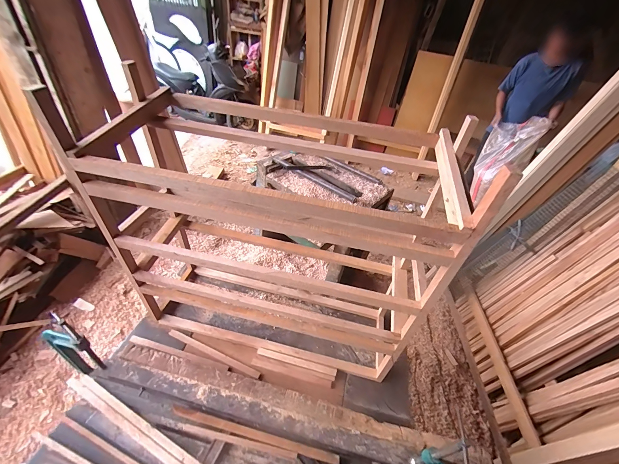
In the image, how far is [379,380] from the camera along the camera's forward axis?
74.1cm

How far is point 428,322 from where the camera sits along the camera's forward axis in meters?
1.662

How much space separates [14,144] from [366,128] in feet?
8.015

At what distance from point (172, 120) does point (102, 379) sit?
25.43 inches

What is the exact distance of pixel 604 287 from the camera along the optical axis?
1.107 meters

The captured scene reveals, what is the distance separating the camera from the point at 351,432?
0.622 m

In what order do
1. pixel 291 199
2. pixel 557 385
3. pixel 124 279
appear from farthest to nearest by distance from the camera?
pixel 124 279 > pixel 557 385 > pixel 291 199

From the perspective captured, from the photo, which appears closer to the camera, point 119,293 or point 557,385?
point 557,385

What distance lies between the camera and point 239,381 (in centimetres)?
67.0

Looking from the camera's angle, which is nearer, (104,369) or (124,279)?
(104,369)

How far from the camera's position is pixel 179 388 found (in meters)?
0.652

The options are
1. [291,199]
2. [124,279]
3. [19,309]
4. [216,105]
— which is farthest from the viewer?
[124,279]

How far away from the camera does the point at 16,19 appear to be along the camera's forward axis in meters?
1.106

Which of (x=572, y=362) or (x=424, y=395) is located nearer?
(x=572, y=362)

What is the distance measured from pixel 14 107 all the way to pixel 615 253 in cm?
302.4

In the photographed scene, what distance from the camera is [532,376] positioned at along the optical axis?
1270mm

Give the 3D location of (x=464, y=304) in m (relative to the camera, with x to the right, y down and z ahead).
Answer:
(0.955, 0.444, 1.714)

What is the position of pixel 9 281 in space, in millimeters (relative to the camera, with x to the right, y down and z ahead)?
(-1531, 254, 1414)

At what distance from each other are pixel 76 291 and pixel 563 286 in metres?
2.623

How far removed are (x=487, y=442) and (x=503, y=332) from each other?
1.656 ft

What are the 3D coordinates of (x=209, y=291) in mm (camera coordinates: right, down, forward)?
(-238, 141, 656)

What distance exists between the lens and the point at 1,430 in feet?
3.780

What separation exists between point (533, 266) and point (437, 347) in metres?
0.648
